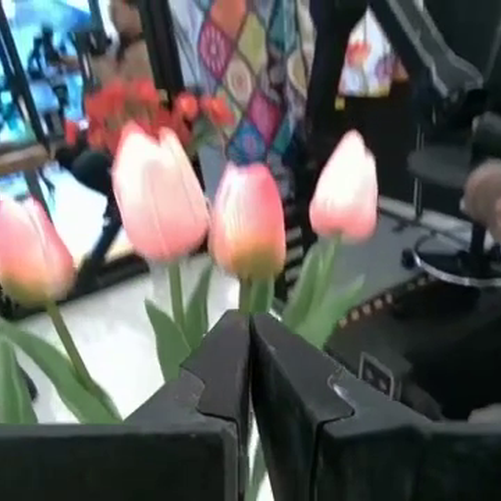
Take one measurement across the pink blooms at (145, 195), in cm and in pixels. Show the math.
True span ≈ 3.1 cm
Edges: (118, 207), (195, 175)
Apparent span = √((195 - 118)² + (207 - 175)²) = 83 px
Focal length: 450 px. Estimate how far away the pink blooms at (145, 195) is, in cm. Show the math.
Depth = focal length × true span / apparent span = 450 × 3.1 / 83 = 16.8 cm
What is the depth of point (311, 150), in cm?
81.9
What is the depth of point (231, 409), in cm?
6.2
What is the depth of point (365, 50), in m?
2.322
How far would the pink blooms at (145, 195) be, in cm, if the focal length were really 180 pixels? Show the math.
Depth = focal length × true span / apparent span = 180 × 3.1 / 83 = 6.7 cm
